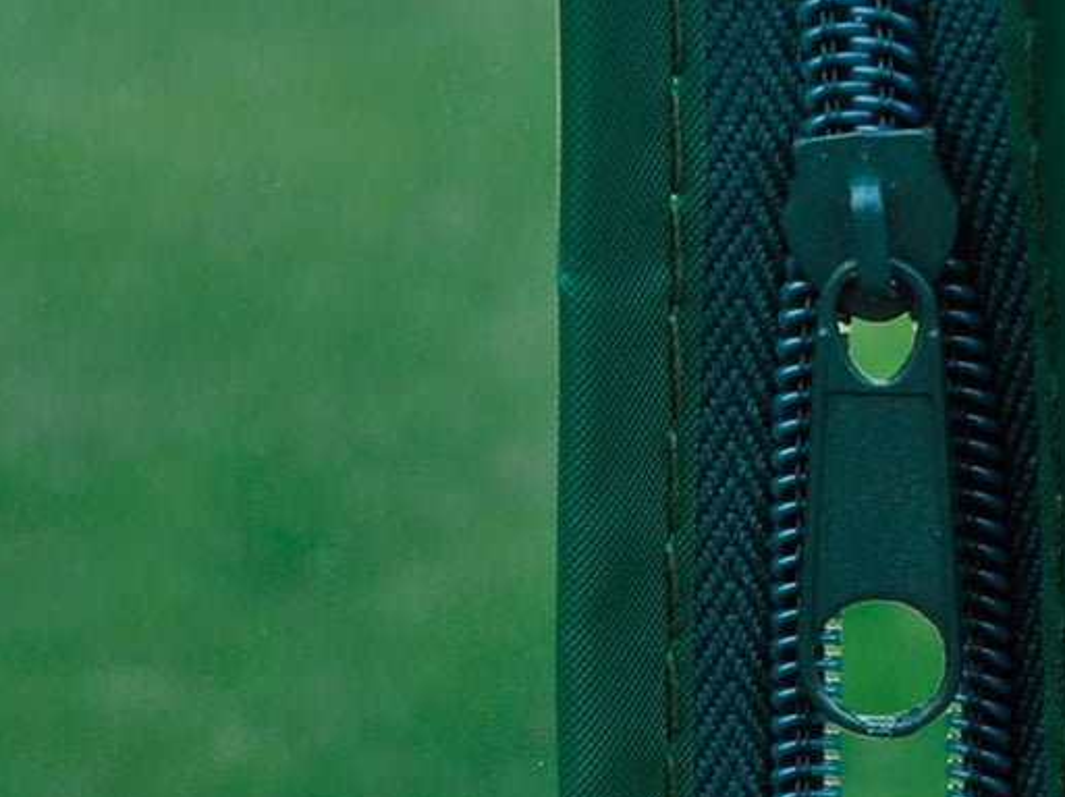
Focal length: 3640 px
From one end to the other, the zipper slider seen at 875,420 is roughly 4 cm.
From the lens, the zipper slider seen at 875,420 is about 25 cm away.
